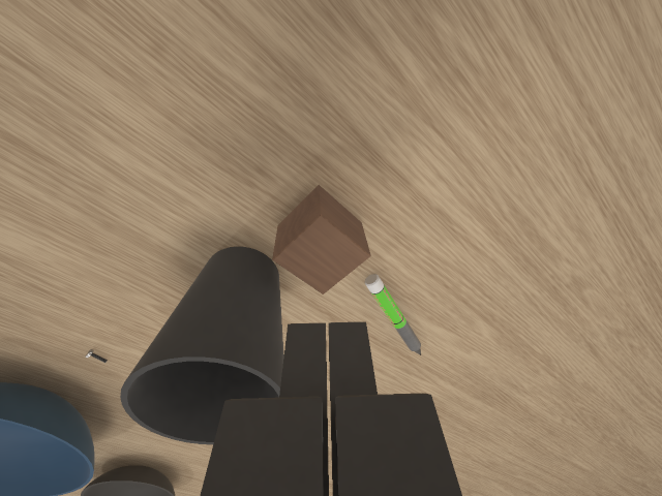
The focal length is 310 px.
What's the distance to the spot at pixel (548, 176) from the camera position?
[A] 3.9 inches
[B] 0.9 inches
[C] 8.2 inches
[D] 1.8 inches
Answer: C
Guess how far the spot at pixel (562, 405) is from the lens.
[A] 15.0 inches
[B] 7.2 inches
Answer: A
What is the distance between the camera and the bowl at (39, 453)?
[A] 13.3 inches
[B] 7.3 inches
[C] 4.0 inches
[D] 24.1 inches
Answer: A
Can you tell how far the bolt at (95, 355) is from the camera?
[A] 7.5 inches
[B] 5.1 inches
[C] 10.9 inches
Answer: C
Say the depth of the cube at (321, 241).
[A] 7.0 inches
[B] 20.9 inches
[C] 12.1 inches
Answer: A
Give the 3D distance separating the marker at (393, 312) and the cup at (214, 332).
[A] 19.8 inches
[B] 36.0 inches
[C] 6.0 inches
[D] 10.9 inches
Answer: C
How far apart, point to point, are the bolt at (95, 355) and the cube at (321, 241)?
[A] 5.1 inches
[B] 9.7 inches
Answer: B
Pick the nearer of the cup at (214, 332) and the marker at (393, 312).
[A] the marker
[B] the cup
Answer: B
